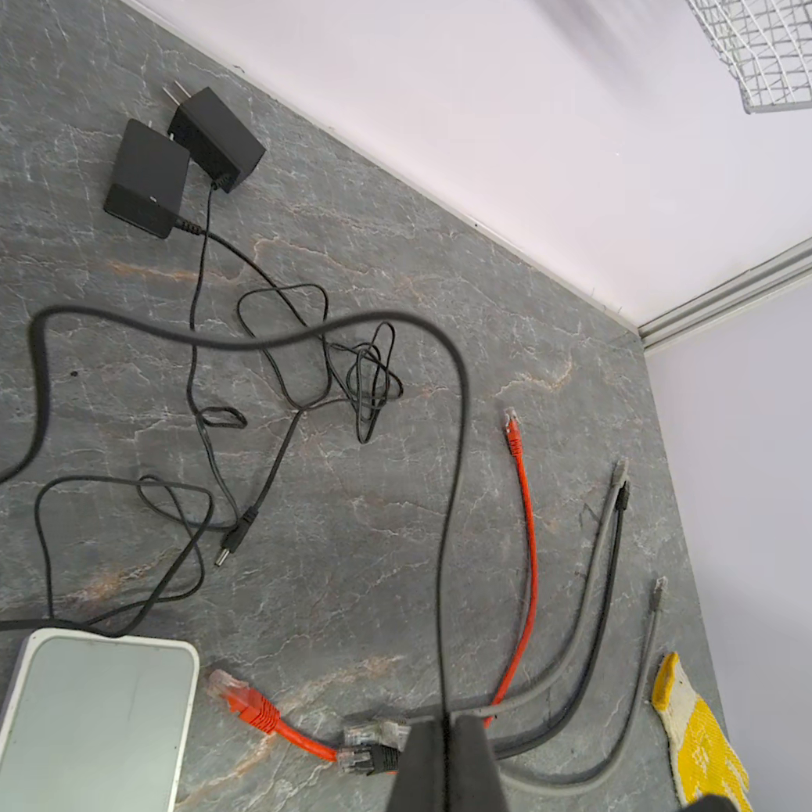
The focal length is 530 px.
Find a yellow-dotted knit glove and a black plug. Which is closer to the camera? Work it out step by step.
Yellow-dotted knit glove: pixel (703, 759), depth: about 57.0 cm
Black plug: pixel (208, 127), depth: about 33.9 cm
Depths: 33.9 < 57.0
Closer to the camera: black plug
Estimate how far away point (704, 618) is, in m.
0.753
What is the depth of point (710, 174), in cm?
59.4
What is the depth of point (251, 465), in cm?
32.3
